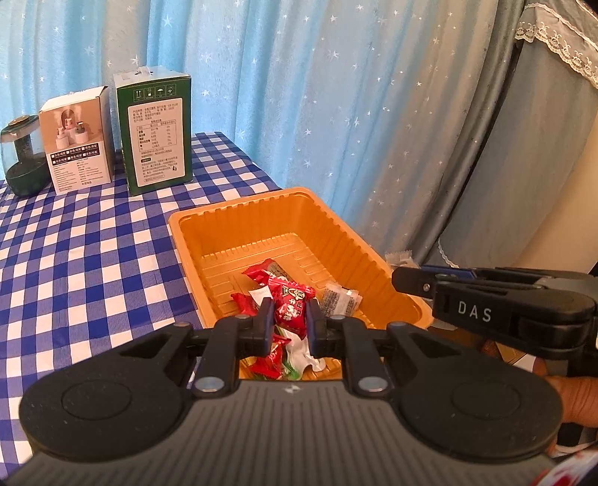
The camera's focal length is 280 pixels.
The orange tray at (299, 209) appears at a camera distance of 42.4 cm.
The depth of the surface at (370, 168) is 106.0 cm.
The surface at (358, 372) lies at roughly 6.5 cm from the camera.
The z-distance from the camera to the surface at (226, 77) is 64.3 cm.
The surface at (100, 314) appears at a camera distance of 27.2 cm.
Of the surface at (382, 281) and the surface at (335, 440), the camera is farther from the surface at (382, 281).
